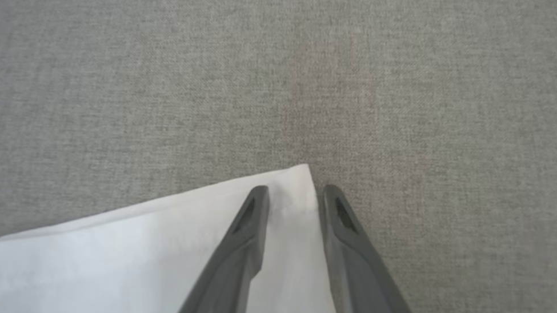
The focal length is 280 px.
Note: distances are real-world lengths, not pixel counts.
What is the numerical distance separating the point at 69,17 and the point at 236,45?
89 mm

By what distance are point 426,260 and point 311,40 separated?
4.20 inches

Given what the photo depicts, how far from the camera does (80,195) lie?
12.4cm

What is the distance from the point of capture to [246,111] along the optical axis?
0.124m

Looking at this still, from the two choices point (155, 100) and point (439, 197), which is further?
point (155, 100)

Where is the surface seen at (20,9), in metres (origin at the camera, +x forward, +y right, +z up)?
(0.155, -0.135, 0.077)

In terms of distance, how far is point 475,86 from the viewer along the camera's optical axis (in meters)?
0.118

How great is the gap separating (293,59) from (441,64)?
0.067 metres

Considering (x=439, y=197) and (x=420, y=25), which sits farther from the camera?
(x=420, y=25)

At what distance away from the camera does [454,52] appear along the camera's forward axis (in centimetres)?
12.3

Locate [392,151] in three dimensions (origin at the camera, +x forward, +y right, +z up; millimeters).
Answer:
(114, 48, 2)

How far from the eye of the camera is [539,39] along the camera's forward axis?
0.398ft

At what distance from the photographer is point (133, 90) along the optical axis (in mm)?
132

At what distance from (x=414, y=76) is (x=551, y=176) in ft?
0.235

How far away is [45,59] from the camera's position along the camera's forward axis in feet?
0.467

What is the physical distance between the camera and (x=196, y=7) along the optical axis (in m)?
0.142

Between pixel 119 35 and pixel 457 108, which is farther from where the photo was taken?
pixel 119 35

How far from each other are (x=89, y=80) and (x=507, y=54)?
194 mm

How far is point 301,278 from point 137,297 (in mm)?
61

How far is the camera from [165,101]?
12.9cm

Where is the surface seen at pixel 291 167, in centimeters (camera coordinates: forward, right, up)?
(11.5, 0.6, -0.5)
